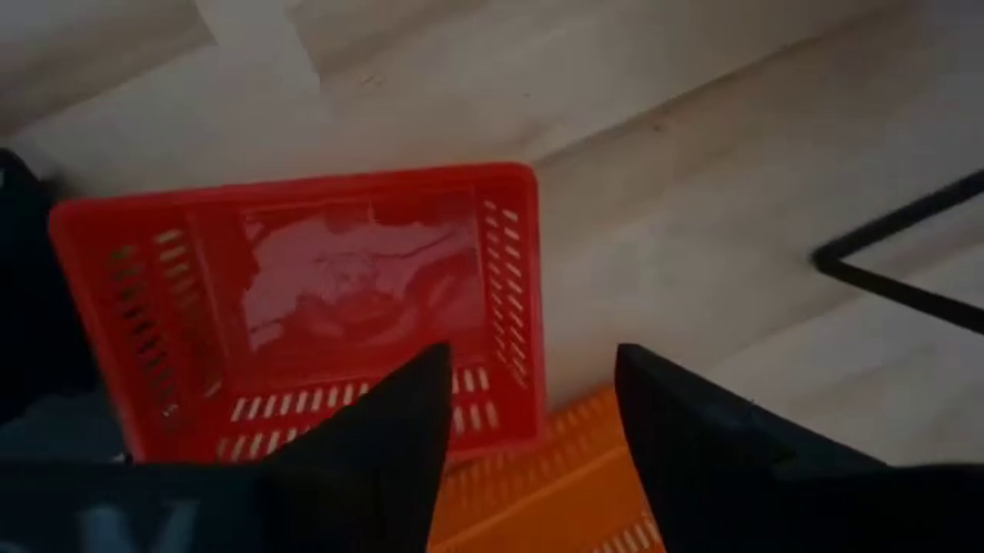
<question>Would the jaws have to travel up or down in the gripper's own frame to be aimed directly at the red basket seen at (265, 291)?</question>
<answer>down</answer>
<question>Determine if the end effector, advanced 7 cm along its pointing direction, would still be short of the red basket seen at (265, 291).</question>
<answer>yes</answer>
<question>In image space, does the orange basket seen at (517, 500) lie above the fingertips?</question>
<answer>no</answer>
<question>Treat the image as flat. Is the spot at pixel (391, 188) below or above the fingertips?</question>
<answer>above</answer>
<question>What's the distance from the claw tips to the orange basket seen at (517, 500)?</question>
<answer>about 14 cm</answer>
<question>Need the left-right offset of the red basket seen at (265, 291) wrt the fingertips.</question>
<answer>left: 11 cm</answer>
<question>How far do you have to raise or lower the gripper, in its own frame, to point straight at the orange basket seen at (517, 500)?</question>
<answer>down: 11 cm</answer>
